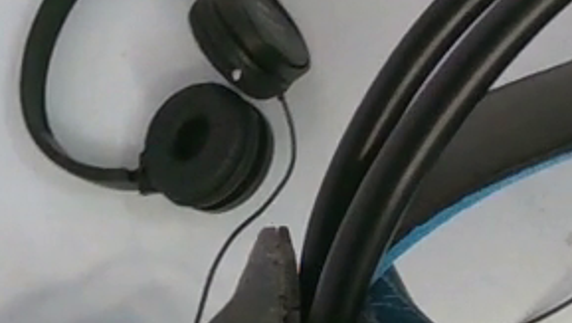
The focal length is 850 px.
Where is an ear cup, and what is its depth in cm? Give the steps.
Pixel: (204, 159)
Edges: (174, 202), (241, 97)
Apparent size = √((241 − 174)² + (202 − 97)²) = 125 px
Real size ≈ 6.6 cm
Distance = focal length × real size / apparent size = 850 × 6.6 / 125 = 44.9 cm
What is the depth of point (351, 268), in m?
0.104
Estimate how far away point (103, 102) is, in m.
0.512
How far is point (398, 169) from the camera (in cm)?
10.5
